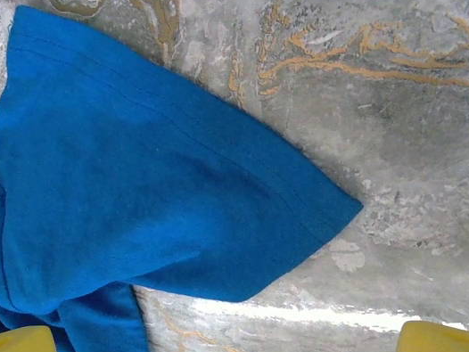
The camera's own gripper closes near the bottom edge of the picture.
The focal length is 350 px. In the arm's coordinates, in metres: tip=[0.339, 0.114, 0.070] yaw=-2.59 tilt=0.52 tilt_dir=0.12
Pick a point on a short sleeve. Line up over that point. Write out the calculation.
Short sleeve: at (168, 191)
Spot straight below the gripper: (283, 272)
Error right in the picture ≈ -0.050 m
Error up in the picture ≈ 0.030 m
Picture right, in the arm's axes = (cos(yaw), sin(yaw)) = (cos(-2.59), sin(-2.59)) = (-0.852, -0.524)
Picture up, in the arm's axes = (-sin(yaw), cos(yaw)) = (0.524, -0.852)
Move = error right × picture right + error up × picture up = -0.050 × (-0.852, -0.524) + 0.030 × (0.524, -0.852) = (0.058, 0.001) m
Goal = tip + move = (0.339, 0.114) + (0.058, 0.001) = (0.397, 0.115) m
Length of the move = √(0.058² + 0.001²) = 0.058 m
Already lined up (within 0.02 m)? 0.058 ≥ 0.02, so no
